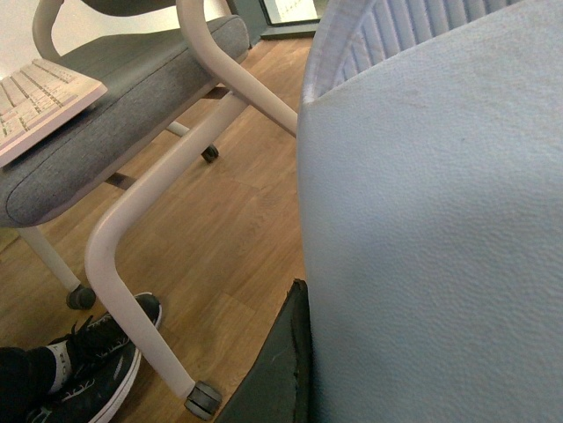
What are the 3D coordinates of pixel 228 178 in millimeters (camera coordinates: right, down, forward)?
(-150, -109, 1004)

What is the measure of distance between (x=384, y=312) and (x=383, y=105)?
40mm

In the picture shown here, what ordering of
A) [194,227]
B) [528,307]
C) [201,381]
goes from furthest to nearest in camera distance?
[194,227] → [201,381] → [528,307]

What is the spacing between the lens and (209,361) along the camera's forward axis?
618mm

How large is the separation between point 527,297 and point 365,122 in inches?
1.68

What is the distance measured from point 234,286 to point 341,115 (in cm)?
68.0

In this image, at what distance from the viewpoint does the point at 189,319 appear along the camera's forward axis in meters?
0.700

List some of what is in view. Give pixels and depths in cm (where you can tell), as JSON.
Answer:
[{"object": "keyboard", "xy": [40, 98]}, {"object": "grey office chair", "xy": [133, 131], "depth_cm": 42.5}]

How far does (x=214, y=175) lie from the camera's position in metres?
1.039

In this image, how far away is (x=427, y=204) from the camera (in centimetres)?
6.1

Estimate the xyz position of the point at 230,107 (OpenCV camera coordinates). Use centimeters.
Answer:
(-7.3, -15.8, 51.1)

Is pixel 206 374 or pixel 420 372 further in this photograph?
pixel 206 374

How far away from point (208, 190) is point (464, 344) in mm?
967

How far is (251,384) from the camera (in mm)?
63

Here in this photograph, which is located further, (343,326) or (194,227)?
(194,227)

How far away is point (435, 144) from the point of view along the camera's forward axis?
0.200 feet

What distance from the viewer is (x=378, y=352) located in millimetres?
66

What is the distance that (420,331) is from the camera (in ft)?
0.205
